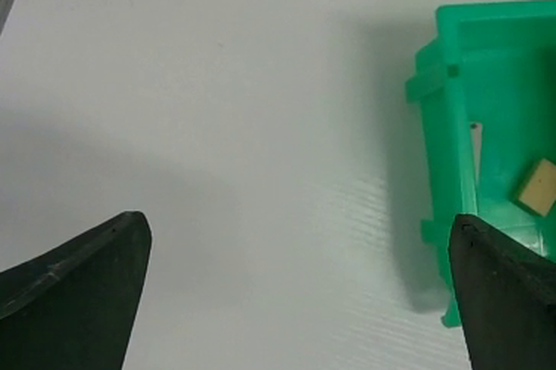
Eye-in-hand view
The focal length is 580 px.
the green bin at 538,15 approach depth from the gripper tips: 16.9 cm
the green bin at 538,15 lateral offset from the gripper axis: right: 12.1 cm
